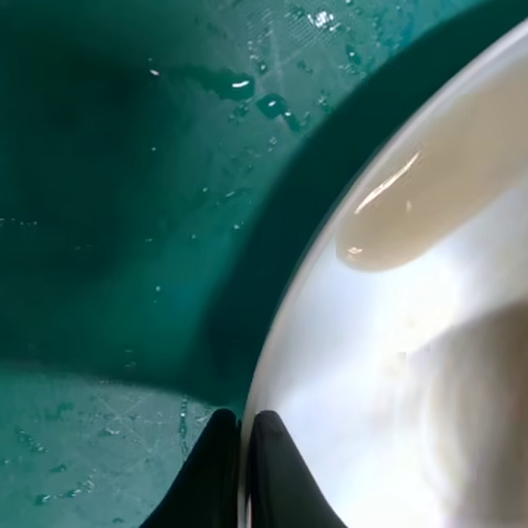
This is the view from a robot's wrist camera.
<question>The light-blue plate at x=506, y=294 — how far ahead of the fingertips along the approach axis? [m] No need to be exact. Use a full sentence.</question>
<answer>The forward distance from the fingertips along the gripper's pointing direction to the light-blue plate at x=506, y=294 is 0.02 m.</answer>
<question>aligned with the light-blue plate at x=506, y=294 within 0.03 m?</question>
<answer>no</answer>
